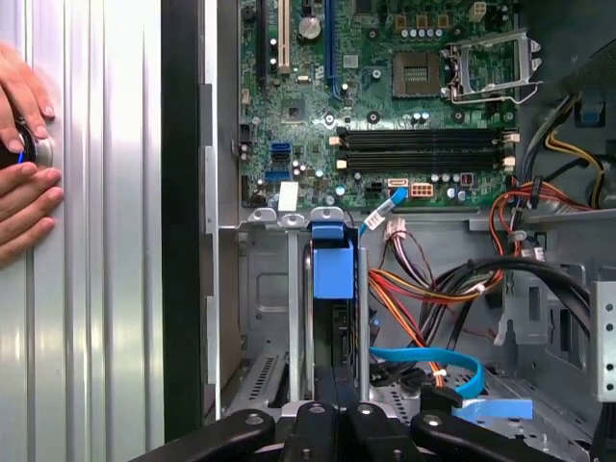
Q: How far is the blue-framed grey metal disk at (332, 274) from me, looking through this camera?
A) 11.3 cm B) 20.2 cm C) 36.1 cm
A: B) 20.2 cm
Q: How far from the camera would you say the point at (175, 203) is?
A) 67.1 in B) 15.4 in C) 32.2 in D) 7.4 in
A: D) 7.4 in
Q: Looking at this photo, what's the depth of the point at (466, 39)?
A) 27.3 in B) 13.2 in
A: B) 13.2 in
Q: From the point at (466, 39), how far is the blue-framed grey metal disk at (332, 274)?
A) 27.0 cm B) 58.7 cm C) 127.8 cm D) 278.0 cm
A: A) 27.0 cm
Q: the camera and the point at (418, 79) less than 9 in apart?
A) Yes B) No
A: B) No
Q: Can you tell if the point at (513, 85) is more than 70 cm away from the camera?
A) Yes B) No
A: B) No
